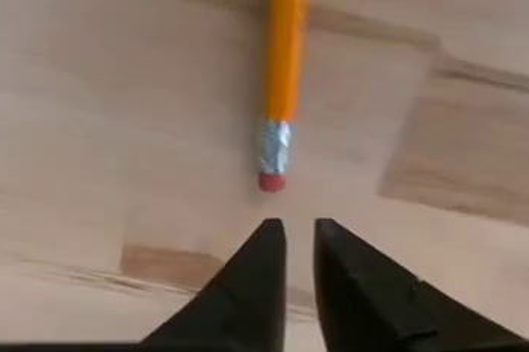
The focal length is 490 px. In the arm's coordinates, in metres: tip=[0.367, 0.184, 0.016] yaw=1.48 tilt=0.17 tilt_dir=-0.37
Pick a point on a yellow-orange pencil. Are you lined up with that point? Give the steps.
Yellow-orange pencil: at (274, 136)
Where the gripper would land: (303, 182)
Offset right in the image ≈ -0.008 m
Offset up in the image ≈ 0.013 m
Image right, in the arm's axes = (cos(yaw), sin(yaw)) = (cos(1.48), sin(1.48)) = (0.091, 0.996)
Image up, in the arm's axes = (-sin(yaw), cos(yaw)) = (-0.996, 0.091)
Move = offset right × image right + offset up × image up = -0.008 × (0.091, 0.996) + 0.013 × (-0.996, 0.091) = (-0.014, -0.007) m
New position = tip + move = (0.367, 0.184) + (-0.014, -0.007) = (0.353, 0.177) m
Distance to move = √((-0.014)² + (-0.007)²) = 0.016 m
Lined up (within 0.02 m)? 0.016 < 0.02, so yes
